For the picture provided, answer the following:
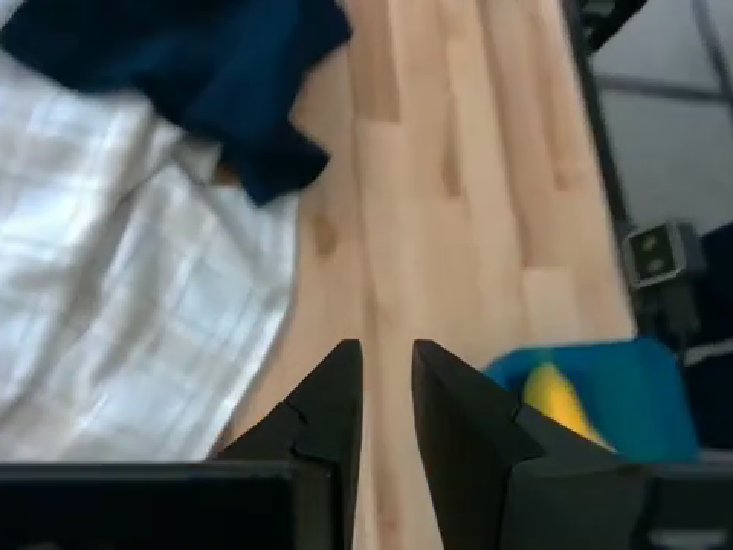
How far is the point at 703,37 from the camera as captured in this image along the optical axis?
207.1 cm

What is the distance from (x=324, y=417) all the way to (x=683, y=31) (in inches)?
101.44

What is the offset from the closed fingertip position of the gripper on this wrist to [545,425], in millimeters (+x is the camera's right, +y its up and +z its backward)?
(18, -1, 41)

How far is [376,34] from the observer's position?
42.8cm

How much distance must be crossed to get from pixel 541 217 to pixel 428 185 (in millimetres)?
101

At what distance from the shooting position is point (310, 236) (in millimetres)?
352

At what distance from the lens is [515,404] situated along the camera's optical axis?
0.075 m

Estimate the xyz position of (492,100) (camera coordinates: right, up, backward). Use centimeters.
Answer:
(11.1, 15.4, -44.1)

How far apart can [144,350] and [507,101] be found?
0.362 metres

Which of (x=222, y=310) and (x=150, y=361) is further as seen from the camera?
(x=222, y=310)

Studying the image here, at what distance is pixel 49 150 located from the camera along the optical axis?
30.0 cm

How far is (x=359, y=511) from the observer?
0.999 feet

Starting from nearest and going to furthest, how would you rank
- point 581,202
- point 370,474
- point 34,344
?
point 34,344 < point 370,474 < point 581,202

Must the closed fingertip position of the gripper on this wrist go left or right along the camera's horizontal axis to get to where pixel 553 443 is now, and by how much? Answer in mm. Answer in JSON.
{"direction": "right", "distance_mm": 17}

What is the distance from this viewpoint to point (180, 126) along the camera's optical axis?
31.5cm

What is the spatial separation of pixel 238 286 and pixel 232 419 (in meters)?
0.083

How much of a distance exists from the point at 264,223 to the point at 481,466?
0.295 meters

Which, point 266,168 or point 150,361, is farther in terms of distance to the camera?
point 266,168

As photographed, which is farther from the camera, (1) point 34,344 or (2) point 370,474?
(2) point 370,474

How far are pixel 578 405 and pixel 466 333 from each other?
0.087 meters

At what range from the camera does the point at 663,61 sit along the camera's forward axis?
195.1 centimetres

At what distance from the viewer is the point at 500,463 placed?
6.1 centimetres

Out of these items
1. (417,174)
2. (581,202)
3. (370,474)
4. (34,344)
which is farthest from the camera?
(581,202)

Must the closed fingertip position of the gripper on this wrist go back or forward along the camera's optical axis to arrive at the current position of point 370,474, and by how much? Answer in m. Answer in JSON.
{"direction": "forward", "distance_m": 0.203}

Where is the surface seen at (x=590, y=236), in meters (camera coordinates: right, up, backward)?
(0.189, 0.033, -0.423)

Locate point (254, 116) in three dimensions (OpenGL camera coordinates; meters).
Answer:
(-0.073, 0.103, -0.321)

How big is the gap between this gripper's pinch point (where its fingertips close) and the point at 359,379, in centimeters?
2.5
